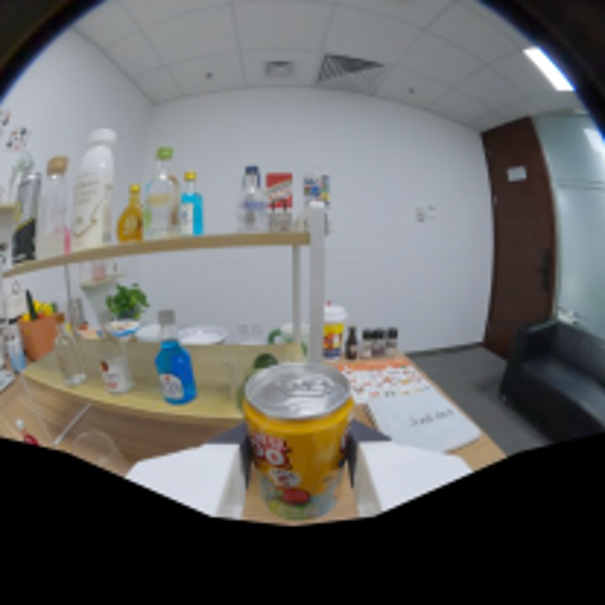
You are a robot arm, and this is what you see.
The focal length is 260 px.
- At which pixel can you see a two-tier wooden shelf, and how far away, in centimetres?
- <185, 244>, 18.3 cm
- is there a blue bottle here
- Yes
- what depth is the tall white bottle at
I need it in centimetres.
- 17.9 cm
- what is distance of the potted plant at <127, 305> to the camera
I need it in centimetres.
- 126.5 cm
